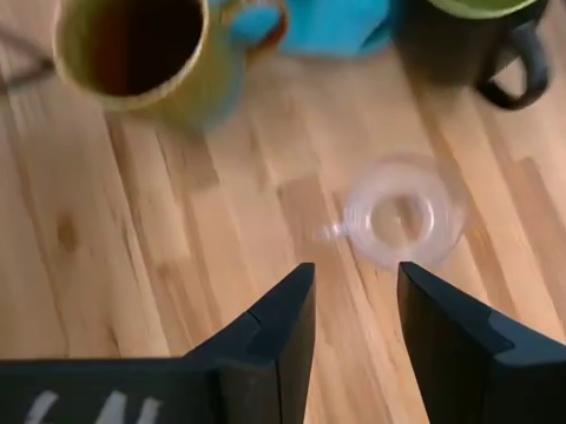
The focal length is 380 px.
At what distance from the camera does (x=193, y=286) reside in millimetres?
342

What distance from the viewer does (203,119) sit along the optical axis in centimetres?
29.9

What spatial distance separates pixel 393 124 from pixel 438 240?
104 millimetres

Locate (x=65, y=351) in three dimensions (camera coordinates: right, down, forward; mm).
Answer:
(-194, 126, 365)

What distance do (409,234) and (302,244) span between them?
89 mm

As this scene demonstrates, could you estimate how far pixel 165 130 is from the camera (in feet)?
1.18

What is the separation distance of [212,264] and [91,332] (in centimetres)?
12.8

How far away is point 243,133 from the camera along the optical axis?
1.125ft

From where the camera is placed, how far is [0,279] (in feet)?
1.26

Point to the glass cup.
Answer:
(399,220)

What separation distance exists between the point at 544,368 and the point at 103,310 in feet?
1.23

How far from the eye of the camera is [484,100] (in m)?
0.30

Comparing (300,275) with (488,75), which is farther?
(488,75)

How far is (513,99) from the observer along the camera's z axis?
0.880 feet

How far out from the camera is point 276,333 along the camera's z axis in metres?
0.07

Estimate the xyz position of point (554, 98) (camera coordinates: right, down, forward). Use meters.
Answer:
(0.220, -0.092, 0.286)

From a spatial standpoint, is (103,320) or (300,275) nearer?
(300,275)

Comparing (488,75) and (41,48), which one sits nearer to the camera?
(488,75)
